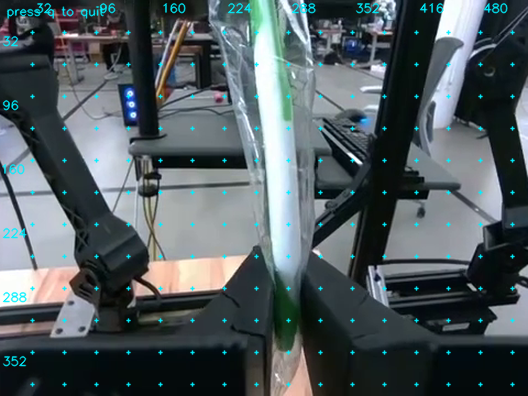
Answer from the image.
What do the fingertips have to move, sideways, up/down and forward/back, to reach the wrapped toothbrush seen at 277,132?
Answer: Left by 0.3 cm, up by 4.1 cm and back by 0.7 cm.
